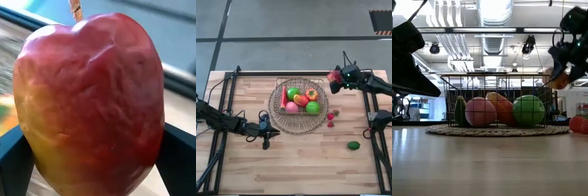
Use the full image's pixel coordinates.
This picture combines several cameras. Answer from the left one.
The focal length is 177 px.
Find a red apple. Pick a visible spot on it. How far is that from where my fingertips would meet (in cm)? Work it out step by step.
Where the fingertips would meet: pixel (98, 128), depth ≈ 10.9 cm
Red apple: pixel (90, 103), depth ≈ 6.5 cm
Forward = object depth - fingertip depth = 6.5 - 10.9 = -4.4 cm
Right of the fingertips ≈ -0.7 cm
Down from the fingertips ≈ -1.7 cm
Straight-line distance = sqrt(forward^2 + right^2 + down^2) = sqrt((-4.4)^2 + (-0.7)^2 + (-1.7)^2) = 4.8 cm
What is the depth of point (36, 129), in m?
0.07
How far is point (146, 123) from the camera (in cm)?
7.3
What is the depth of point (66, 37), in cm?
6.8
